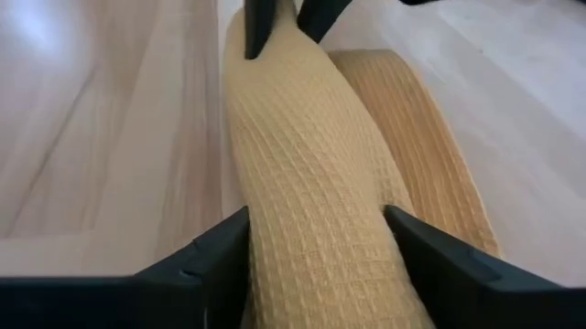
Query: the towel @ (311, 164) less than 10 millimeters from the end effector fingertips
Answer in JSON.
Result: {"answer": false}
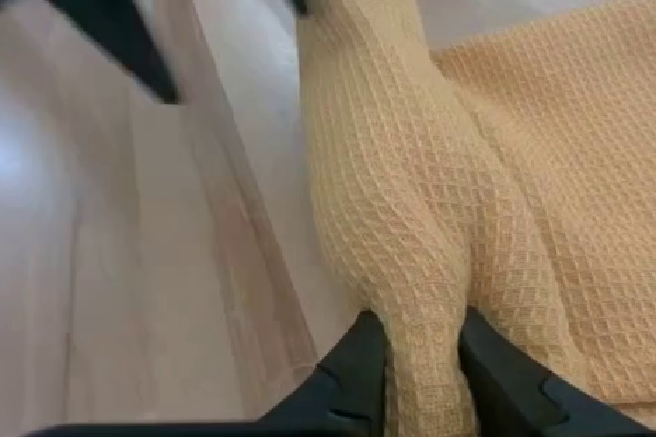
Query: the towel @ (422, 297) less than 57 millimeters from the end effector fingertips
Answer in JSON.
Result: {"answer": true}
